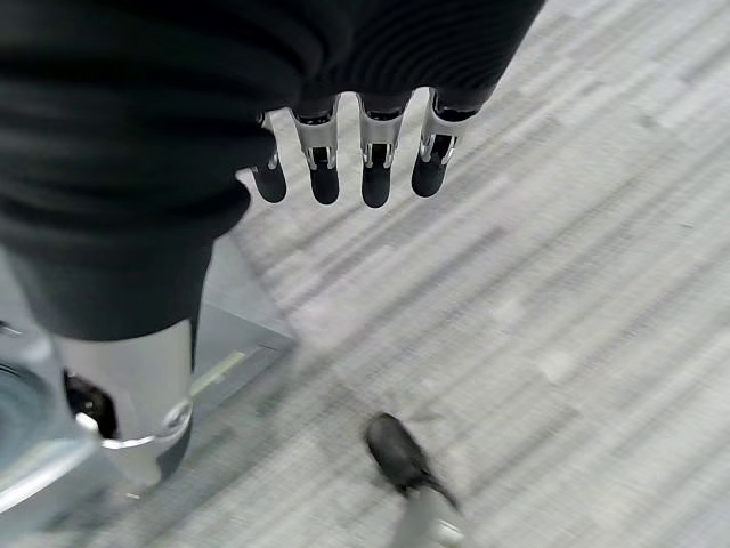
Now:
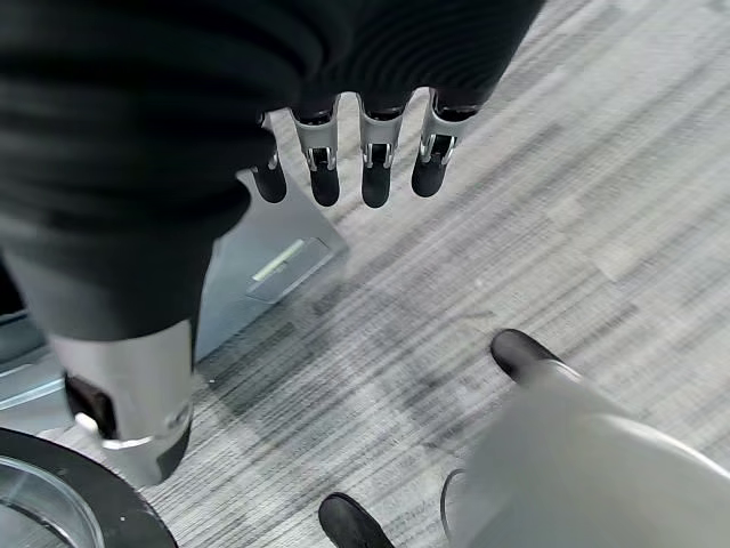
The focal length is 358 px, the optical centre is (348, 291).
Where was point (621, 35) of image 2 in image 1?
[557, 146]
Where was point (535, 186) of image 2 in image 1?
[480, 287]
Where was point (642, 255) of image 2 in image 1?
[582, 359]
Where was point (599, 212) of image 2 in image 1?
[540, 316]
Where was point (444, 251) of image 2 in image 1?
[394, 349]
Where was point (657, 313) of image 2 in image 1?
[598, 418]
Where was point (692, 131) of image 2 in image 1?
[624, 240]
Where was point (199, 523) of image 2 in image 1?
out of view
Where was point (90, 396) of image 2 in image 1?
on the gripper
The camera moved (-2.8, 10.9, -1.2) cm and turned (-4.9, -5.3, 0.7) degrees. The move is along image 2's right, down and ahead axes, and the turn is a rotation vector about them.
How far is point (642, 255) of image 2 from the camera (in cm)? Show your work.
In image 1: (582, 359)
Lens distortion: small
Without the rotation = (582, 359) rotated by (4.9, 5.3, -0.7) degrees = (630, 328)
Shift in y = 328 - 255 = 73 px
Pixels from centre = 328 - 291 = 37 px
Depth = (focal length × move down - pixels from centre × move ahead) / shift = (358 × 10.9 - 37 × (-1.2)) / 73 = (3902.2 - (-44.4)) / 73 = 3946.6 / 73 = 54.1 cm
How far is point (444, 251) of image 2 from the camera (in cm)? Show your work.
In image 1: (394, 349)
Lens distortion: small
Without the rotation = (394, 349) rotated by (4.9, 5.3, -0.7) degrees = (428, 318)
Shift in y = 318 - 251 = 67 px
Pixels from centre = 318 - 291 = 27 px
Depth = (focal length × move down - pixels from centre × move ahead) / shift = (358 × 10.9 - 27 × (-1.2)) / 67 = (3902.2 - (-32.4)) / 67 = 3934.6 / 67 = 58.7 cm
